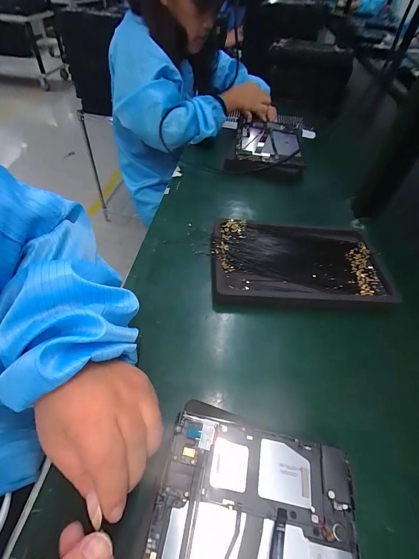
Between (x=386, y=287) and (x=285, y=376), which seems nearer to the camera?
(x=285, y=376)

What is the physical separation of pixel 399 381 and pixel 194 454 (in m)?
0.252

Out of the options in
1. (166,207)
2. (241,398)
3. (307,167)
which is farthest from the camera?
(307,167)

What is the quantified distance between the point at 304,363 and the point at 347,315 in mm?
89

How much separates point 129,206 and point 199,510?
4.753 feet

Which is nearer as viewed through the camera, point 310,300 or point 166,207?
point 310,300

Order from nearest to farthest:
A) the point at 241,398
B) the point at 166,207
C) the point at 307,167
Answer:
the point at 241,398
the point at 166,207
the point at 307,167

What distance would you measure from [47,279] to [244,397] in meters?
0.219

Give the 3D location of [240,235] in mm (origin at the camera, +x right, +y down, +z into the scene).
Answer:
(49, -68, 440)

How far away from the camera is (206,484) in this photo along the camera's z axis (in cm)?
22.3

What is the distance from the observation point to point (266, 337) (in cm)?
34.4

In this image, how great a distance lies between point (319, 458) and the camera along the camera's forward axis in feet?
0.786

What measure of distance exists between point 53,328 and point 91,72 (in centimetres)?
124.6

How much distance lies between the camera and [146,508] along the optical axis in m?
0.213

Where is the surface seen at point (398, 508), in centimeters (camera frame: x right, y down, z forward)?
(16.4, 19.9, 24.7)

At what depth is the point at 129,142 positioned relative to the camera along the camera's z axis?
813 millimetres

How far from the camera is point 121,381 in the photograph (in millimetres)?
209

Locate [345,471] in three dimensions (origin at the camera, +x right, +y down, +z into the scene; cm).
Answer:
(11.2, 15.9, 23.5)

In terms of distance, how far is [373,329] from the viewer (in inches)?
13.92

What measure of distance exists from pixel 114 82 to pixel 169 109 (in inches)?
7.27

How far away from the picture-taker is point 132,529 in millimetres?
205

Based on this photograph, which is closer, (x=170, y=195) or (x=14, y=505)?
(x=14, y=505)

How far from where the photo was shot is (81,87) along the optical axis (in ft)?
3.815
